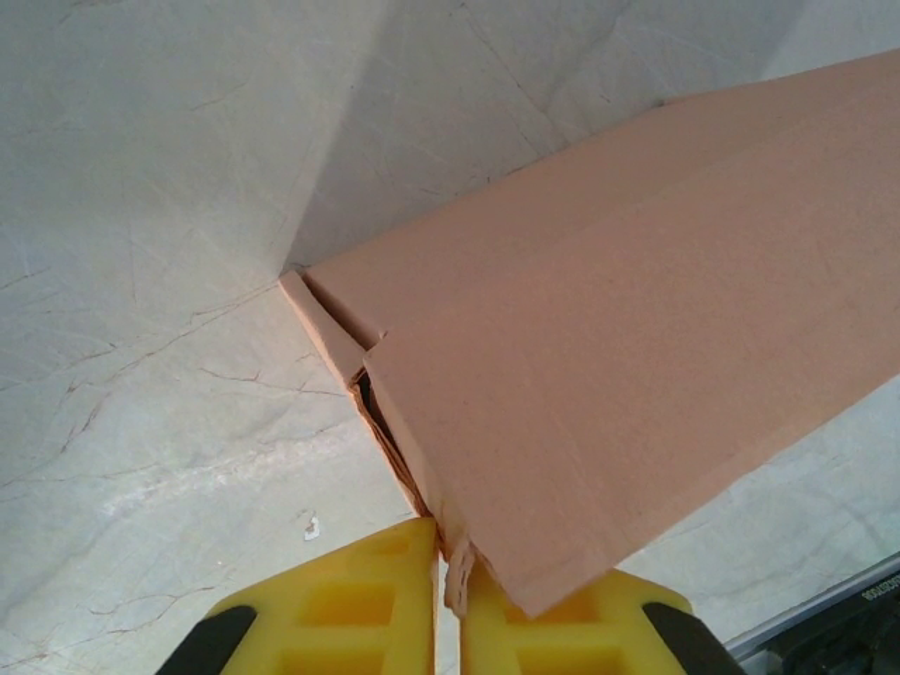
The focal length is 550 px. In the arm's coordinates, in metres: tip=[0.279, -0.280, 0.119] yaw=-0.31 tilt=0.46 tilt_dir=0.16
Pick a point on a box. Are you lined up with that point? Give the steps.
Box: pixel (582, 345)
Where the gripper would land: (321, 377)
Offset right in the image ≈ 0.014 m
Offset up in the image ≈ 0.038 m
Image right, in the arm's axes = (cos(yaw), sin(yaw)) = (cos(-0.31), sin(-0.31)) = (0.952, -0.305)
Image up, in the arm's axes = (-sin(yaw), cos(yaw)) = (0.305, 0.952)
Move = offset right × image right + offset up × image up = 0.014 × (0.952, -0.305) + 0.038 × (0.305, 0.952) = (0.025, 0.032) m
Goal = tip + move = (0.279, -0.280) + (0.025, 0.032) = (0.304, -0.248) m
Length of the move = √(0.025² + 0.032²) = 0.041 m
Lined up (within 0.02 m)? 0.041 ≥ 0.02, so no
